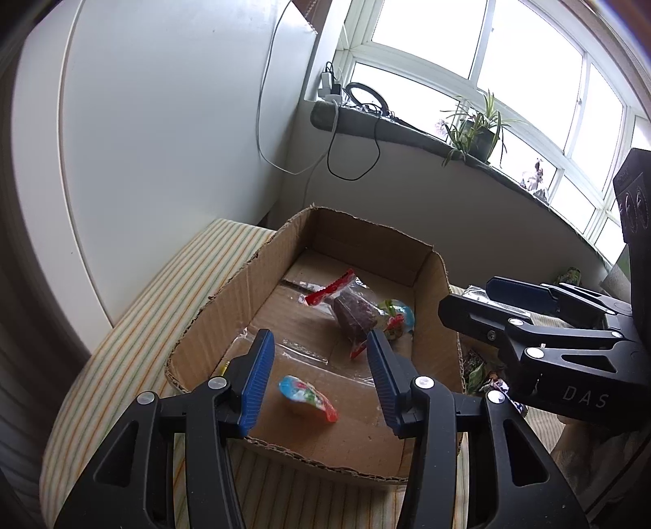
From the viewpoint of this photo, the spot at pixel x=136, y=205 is 17.7 cm away.
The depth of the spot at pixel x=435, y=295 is 24.0 cm.
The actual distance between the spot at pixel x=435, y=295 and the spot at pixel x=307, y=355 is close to 14.3 cm.
